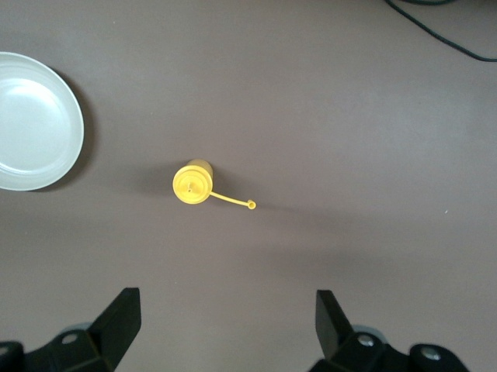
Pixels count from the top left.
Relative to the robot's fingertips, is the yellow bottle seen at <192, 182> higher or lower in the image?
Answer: higher
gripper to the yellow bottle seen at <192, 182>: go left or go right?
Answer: left
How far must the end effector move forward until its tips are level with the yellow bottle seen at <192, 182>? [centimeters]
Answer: roughly 19.3 centimeters
